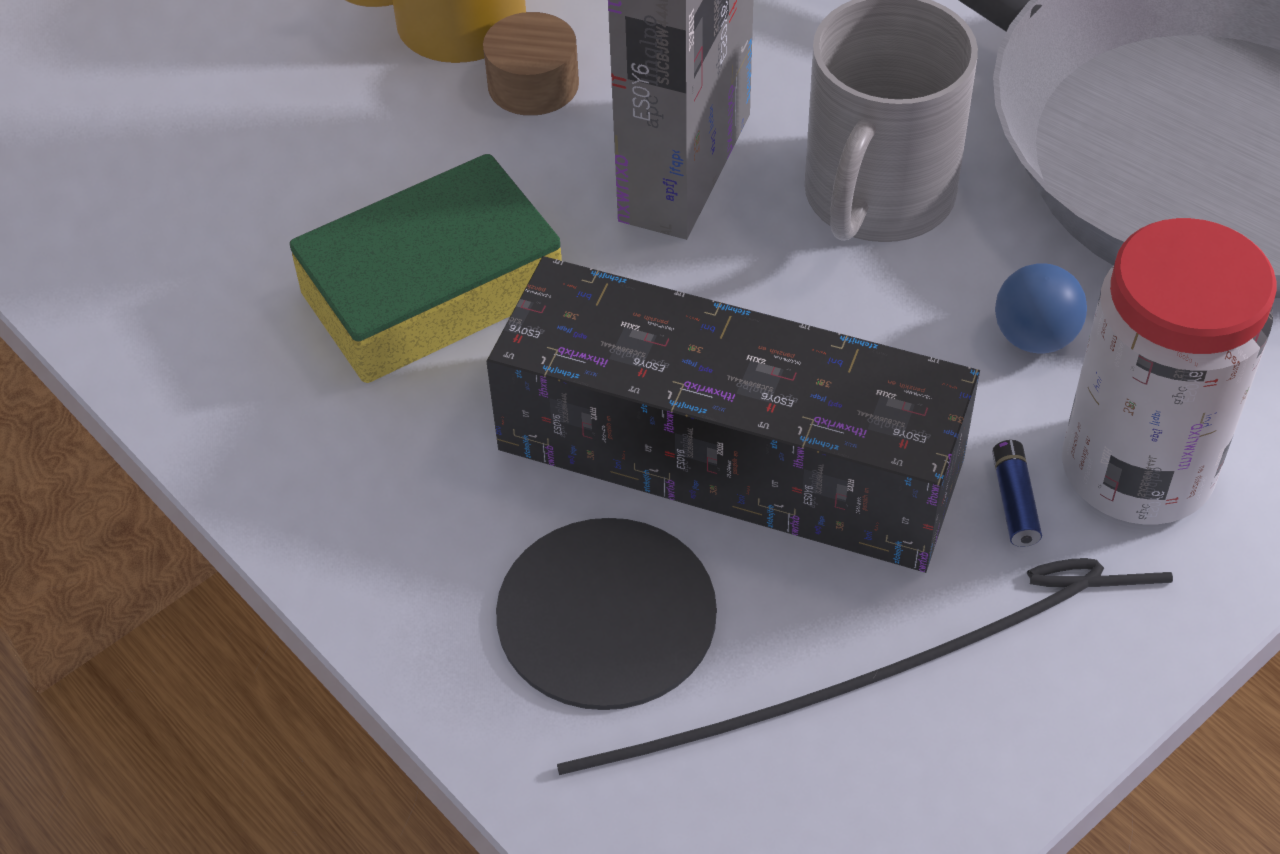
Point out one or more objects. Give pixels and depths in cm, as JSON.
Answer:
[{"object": "cylinder", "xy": [531, 63], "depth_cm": 103.6}, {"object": "jar", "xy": [1168, 369], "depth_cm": 79.3}]

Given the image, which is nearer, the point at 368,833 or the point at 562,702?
the point at 562,702

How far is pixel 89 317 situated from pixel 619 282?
0.907ft

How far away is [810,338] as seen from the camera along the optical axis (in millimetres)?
867

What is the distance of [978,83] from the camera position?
106.1cm

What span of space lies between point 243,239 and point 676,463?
0.278 metres

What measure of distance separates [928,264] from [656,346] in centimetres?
18.5

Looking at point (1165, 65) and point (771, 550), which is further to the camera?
point (1165, 65)

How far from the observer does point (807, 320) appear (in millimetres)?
961

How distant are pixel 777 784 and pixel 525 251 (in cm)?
28.9

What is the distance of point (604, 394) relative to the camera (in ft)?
2.796

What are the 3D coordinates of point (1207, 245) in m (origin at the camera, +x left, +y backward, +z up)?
(-0.232, -0.804, 0.074)

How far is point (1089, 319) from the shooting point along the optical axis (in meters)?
0.958

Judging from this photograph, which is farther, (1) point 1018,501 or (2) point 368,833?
(2) point 368,833

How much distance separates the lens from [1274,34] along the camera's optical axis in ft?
3.492

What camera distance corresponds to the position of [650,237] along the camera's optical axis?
0.997 m

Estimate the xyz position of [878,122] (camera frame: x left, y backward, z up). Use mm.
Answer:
(-113, -928, 144)

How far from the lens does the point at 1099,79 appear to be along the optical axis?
1055mm
